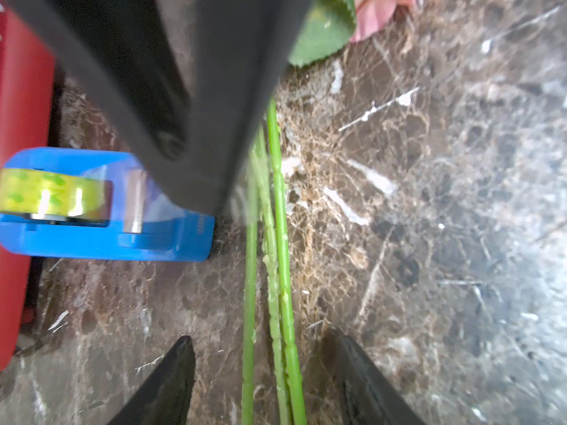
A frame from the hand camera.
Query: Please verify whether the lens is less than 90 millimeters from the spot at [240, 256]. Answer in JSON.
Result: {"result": false}
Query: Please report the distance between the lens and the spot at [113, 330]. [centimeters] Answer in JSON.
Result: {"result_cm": 14.8}
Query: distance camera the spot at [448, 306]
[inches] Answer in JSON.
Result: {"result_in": 3.7}
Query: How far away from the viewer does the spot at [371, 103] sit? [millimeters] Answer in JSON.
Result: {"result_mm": 111}
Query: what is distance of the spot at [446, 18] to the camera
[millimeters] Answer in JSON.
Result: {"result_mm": 104}
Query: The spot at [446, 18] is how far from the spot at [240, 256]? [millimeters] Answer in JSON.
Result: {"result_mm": 134}
